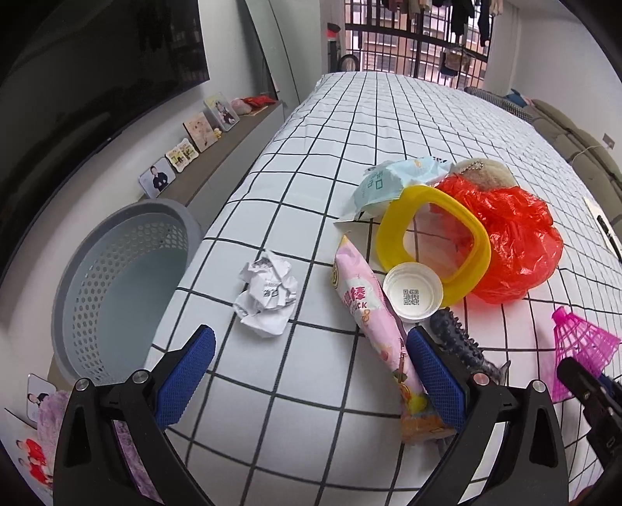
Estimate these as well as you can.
Find a grey perforated bin. Give the pixel, then the depth in cm. -> (x=116, y=272), 29.7 cm
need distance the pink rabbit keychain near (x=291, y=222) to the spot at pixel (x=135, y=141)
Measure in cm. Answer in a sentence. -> I'd need a view that shows the pink rabbit keychain, and this one doesn't.
Can the camera see the crumpled white paper ball right now? Write 1 for yes and 0 for no. -> 1
Depth reading at the white cap (cm)? Tell me briefly. -> 14.6 cm, roughly.
